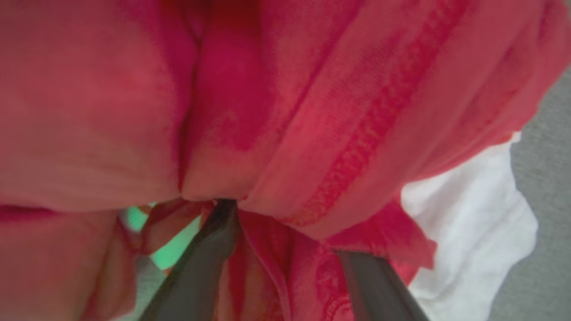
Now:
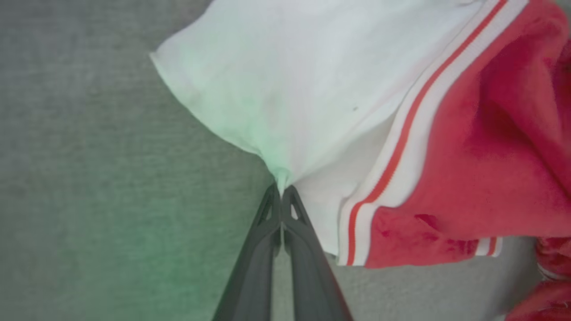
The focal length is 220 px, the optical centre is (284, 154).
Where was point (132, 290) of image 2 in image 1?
out of view
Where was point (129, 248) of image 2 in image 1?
out of view
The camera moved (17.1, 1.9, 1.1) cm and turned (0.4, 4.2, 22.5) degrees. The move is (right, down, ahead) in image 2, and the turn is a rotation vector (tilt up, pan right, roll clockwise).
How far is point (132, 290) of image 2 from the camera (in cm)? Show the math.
Same point in image 1: out of view, so can't triangulate
Depth ≈ 9.9 cm
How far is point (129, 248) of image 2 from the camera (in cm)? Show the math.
Same point in image 1: out of view, so can't triangulate
Depth ≈ 9.5 cm
